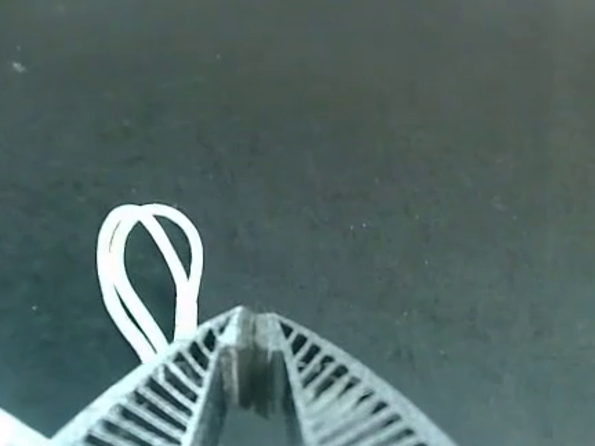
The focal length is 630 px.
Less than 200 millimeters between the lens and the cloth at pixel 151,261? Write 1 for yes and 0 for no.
0
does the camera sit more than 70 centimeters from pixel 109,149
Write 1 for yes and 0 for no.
0
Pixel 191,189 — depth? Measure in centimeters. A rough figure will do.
32
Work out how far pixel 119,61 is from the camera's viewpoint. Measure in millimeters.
369
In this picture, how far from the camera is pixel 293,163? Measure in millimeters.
335
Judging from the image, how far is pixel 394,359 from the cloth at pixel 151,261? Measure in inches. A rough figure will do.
5
